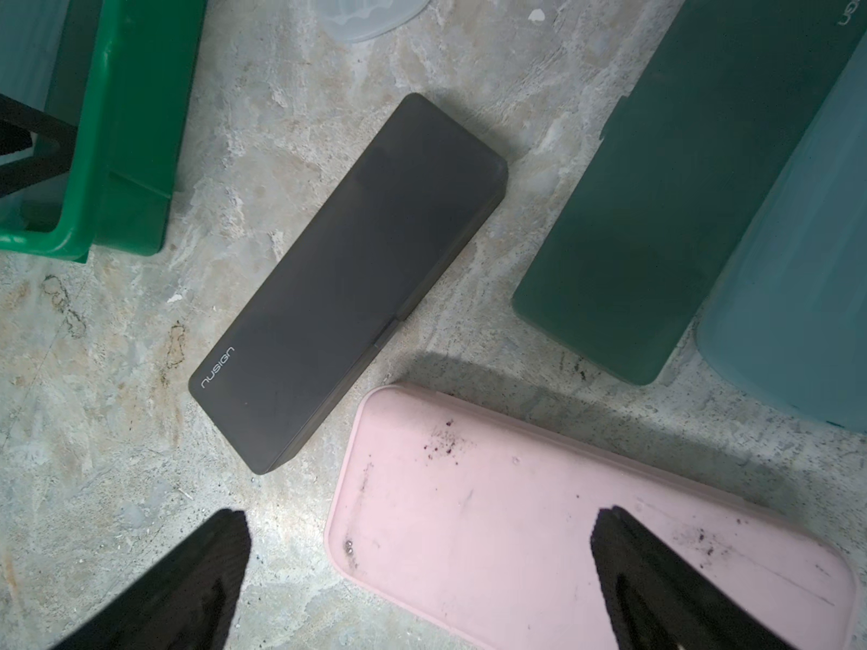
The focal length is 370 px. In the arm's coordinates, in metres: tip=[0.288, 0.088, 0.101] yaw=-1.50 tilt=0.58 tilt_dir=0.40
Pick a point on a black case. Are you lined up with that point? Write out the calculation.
Black case: pixel (421, 190)
Going straight down, the gripper lands at: (442, 457)
Offset right in the picture ~ -0.013 m
Offset up in the picture ~ 0.120 m
Picture right, in the arm's axes = (cos(yaw), sin(yaw)) = (cos(-1.50), sin(-1.50)) = (0.071, -0.997)
Picture up, in the arm's axes = (-sin(yaw), cos(yaw)) = (0.997, 0.071)
Move = offset right * picture right + offset up * picture up = -0.013 * (0.071, -0.997) + 0.120 * (0.997, 0.071) = (0.119, 0.021) m
Goal = tip + move = (0.288, 0.088) + (0.119, 0.021) = (0.407, 0.109) m
Distance to move = sqrt(0.119**2 + 0.021**2) = 0.121 m
Lined up (within 0.02 m)? 0.121 >= 0.02, so no
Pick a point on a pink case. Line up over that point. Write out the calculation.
Pink case: pixel (471, 497)
Going straight down, the gripper lands at: (442, 457)
Offset right in the picture ~ 0.013 m
Offset up in the picture ~ -0.016 m
Picture right, in the arm's axes = (cos(yaw), sin(yaw)) = (cos(-1.50), sin(-1.50)) = (0.071, -0.997)
Picture up, in the arm's axes = (-sin(yaw), cos(yaw)) = (0.997, 0.071)
Move = offset right * picture right + offset up * picture up = 0.013 * (0.071, -0.997) + (-0.016) * (0.997, 0.071) = (-0.015, -0.014) m
Goal = tip + move = (0.288, 0.088) + (-0.015, -0.014) = (0.273, 0.074) m
Distance to move = sqrt((-0.015)**2 + (-0.014)**2) = 0.021 m
Lined up before the move (within 0.02 m)? 0.021 >= 0.02, so no
